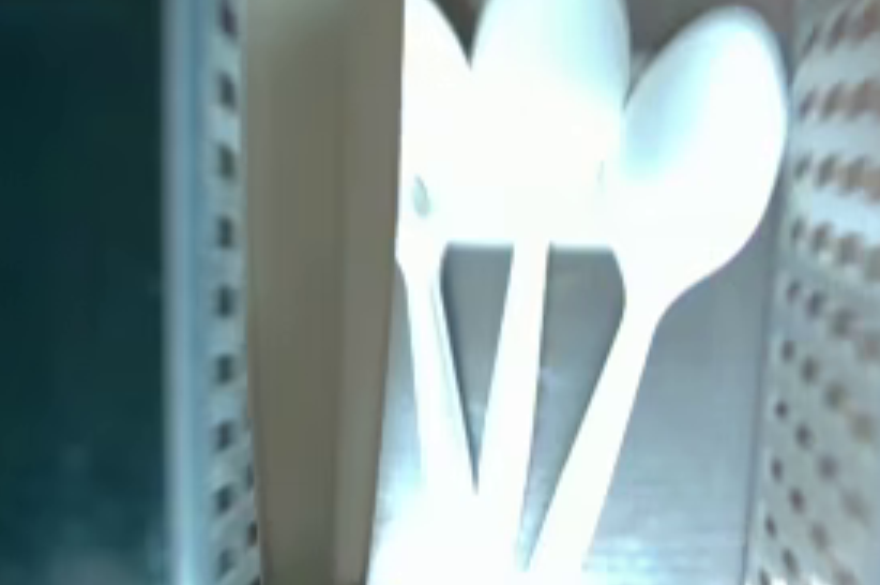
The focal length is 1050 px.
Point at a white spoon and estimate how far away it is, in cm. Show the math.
Pixel: (701, 130)
Edge pixels: (572, 570), (740, 10)
Size in pixels = sqrt((740 - 572)**2 + (570 - 10)**2) = 585 px
Actual size ~ 14.1 cm
Distance from the camera = focal length * actual size / size in pixels = 1050 * 14.1 / 585 = 25.3 cm
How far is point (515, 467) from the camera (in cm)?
26.6
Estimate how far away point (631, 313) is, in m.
0.252
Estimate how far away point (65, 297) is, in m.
0.294
